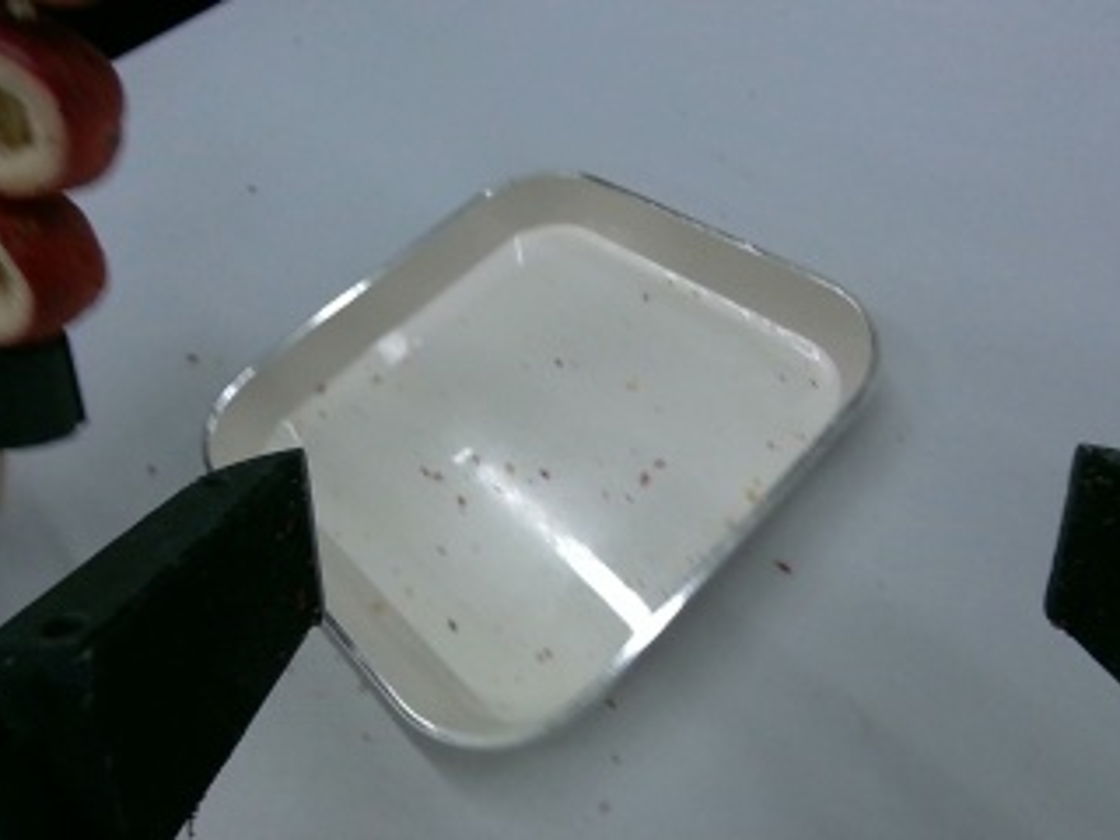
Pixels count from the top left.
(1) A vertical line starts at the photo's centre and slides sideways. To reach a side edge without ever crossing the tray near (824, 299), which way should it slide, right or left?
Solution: left
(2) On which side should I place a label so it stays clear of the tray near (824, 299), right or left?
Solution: left
